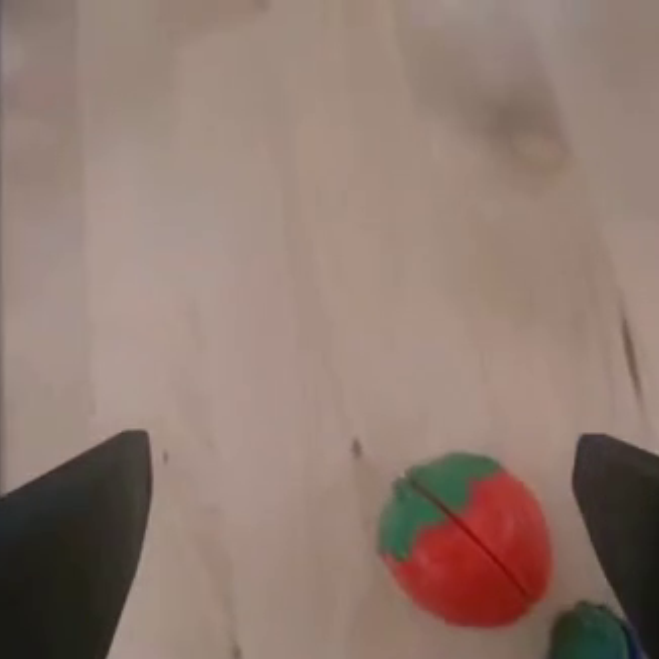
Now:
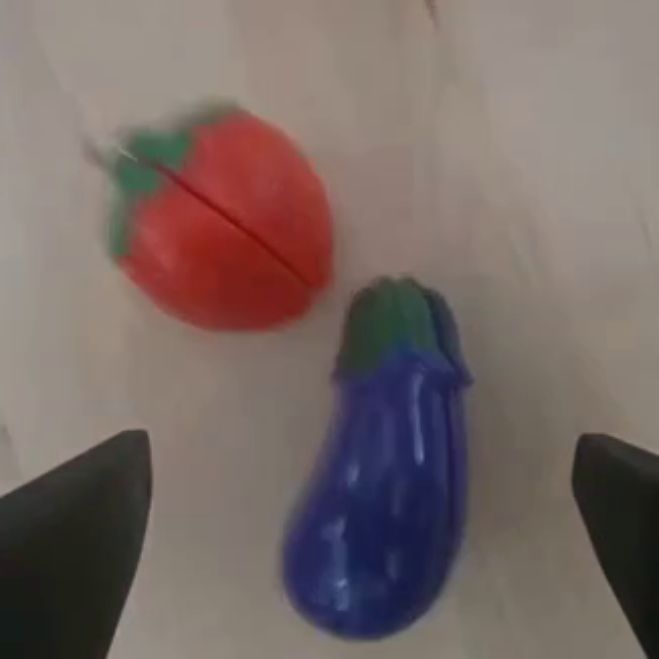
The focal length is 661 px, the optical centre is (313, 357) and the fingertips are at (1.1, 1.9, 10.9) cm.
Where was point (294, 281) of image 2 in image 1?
[518, 598]
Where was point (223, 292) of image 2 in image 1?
[463, 597]
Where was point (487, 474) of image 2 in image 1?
out of view
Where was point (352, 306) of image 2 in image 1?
[557, 623]
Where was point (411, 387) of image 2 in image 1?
out of view
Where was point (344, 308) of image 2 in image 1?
[550, 623]
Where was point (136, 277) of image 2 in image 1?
[396, 573]
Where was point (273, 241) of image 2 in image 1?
[513, 570]
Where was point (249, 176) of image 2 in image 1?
[505, 522]
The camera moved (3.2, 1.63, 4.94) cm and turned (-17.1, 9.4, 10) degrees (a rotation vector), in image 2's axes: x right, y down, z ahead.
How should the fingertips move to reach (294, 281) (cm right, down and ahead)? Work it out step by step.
Same point in image 1: (518, 598)
Lens distortion: small
Without the rotation = (518, 598) rotated by (17.1, -9.4, -10) degrees = (415, 360)
Parallax in x = 415 - 294 = 121 px
Pixels from centre = 415 - 313 = 102 px
Depth = (focal length × move right - pixels from centre × move ahead) / parallax = (661 × 3.2 - 102 × 4.94) / 121 = (2115.2 - 503.88) / 121 = 1611.32 / 121 = 13.3 cm
Right of the camera = (x - centre x) × depth / focal length = (294 - 313) × 13.3 / 661 = -0.4 cm
Down from the camera = (y - centre y) × depth / focal length = (281 - 357) × 13.3 / 661 = -1.5 cm
Offset = (right, down, depth) - fingertips = (-0.4, -1.5, 13.3) - (1.1, 1.9, 10.9) = (-1.5, -3.4, 2.4) cm
Between the fingers? no
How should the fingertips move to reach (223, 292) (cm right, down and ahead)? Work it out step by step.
Same point in image 1: (463, 597)
Lens distortion: small
Without the rotation = (463, 597) rotated by (17.1, -9.4, -10) degrees = (366, 369)
Parallax in x = 366 - 223 = 143 px
Pixels from centre = 366 - 313 = 53 px
Depth = (focal length × move right - pixels from centre × move ahead) / parallax = (661 × 3.2 - 53 × 4.94) / 143 = (2115.2 - 261.82) / 143 = 1853.38 / 143 = 13.0 cm
Right of the camera = (x - centre x) × depth / focal length = (223 - 313) × 13.0 / 661 = -1.8 cm
Down from the camera = (y - centre y) × depth / focal length = (292 - 357) × 13.0 / 661 = -1.3 cm
Offset = (right, down, depth) - fingertips = (-1.8, -1.3, 13.0) - (1.1, 1.9, 10.9) = (-2.9, -3.2, 2.1) cm
Between the fingers? no
